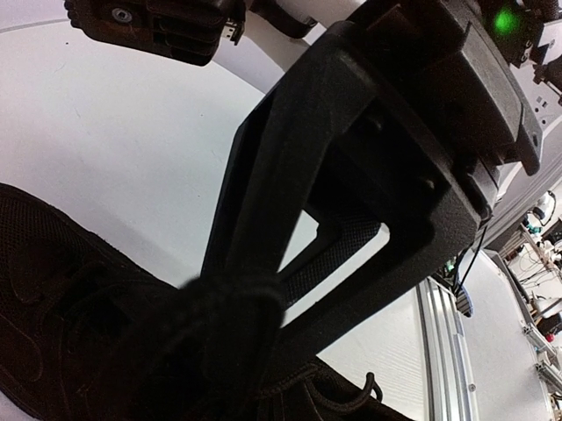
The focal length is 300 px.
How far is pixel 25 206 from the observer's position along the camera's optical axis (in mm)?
108

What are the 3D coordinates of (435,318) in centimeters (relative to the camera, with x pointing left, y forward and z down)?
(-22.1, 34.7, 15.5)

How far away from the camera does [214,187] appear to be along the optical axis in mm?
296

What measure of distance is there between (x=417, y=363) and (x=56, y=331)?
33.8cm

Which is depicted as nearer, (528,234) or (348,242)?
(348,242)

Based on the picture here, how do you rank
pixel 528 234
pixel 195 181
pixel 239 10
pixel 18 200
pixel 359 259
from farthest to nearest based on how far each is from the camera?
pixel 528 234, pixel 359 259, pixel 195 181, pixel 18 200, pixel 239 10

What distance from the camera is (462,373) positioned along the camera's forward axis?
0.287 metres

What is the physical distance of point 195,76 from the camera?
1.483 ft

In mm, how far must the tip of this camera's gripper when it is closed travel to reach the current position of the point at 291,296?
23

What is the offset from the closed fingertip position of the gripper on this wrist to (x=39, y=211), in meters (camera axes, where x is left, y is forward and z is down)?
(0.111, 0.017, -0.049)

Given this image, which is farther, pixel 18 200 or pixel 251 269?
pixel 18 200

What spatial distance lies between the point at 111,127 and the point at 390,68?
0.938 ft

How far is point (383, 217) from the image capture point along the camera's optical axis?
79 mm

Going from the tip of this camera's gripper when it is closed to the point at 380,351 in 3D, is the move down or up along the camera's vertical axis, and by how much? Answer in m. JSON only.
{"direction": "down", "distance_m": 0.095}

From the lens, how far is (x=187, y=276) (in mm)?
211

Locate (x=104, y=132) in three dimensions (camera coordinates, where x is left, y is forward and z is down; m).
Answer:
(0.166, 0.257, -0.072)

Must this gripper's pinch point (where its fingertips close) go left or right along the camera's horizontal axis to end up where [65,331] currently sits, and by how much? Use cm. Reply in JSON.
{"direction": "left", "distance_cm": 7.2}

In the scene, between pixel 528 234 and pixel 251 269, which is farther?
pixel 528 234

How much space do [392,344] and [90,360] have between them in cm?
29.4

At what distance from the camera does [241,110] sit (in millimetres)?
452

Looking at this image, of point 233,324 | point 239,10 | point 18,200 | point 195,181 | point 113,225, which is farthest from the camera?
point 195,181

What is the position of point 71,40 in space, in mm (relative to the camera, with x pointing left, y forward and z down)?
(301, 329, -245)

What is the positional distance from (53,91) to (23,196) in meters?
0.213

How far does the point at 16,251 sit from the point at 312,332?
113 millimetres

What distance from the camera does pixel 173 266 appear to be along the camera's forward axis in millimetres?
209

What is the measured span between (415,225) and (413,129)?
2.5 centimetres

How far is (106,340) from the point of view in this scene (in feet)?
0.271
